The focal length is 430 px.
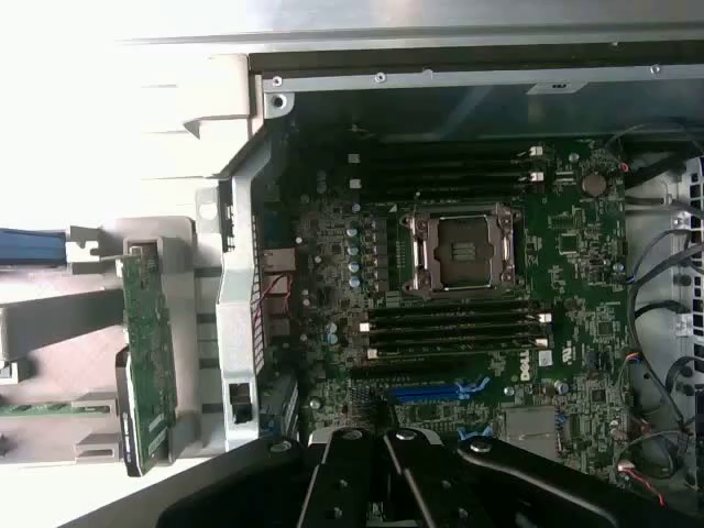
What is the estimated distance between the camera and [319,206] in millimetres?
357

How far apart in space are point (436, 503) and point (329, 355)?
0.29 metres

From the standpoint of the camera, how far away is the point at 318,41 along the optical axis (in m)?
0.37

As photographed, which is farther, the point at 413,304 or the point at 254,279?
the point at 413,304

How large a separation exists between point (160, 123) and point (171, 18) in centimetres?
9.0

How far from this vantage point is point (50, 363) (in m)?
0.37

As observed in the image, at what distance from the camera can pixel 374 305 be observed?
361mm

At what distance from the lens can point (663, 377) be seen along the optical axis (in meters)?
0.38

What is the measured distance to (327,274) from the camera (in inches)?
14.13

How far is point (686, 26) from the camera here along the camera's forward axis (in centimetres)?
37.8

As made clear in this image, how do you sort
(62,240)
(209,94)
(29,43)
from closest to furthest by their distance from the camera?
(209,94) < (62,240) < (29,43)

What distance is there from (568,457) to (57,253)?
1.460 ft

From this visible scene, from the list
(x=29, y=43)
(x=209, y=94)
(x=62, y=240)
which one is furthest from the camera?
(x=29, y=43)

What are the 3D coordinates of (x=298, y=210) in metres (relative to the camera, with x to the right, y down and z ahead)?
(-0.043, -0.048, 0.357)

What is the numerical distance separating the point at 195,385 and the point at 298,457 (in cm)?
31.1

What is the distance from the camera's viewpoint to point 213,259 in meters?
0.38

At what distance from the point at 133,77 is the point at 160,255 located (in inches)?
6.47

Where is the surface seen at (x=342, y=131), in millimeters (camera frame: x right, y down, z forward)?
(-6, -99, 310)

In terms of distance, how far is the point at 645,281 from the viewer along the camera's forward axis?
34.6 cm

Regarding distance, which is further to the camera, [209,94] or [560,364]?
[560,364]

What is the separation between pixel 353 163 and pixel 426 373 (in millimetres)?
184

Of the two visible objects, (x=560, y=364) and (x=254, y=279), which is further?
(x=560, y=364)

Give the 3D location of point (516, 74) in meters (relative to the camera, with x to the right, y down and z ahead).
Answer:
(0.081, -0.096, 0.211)
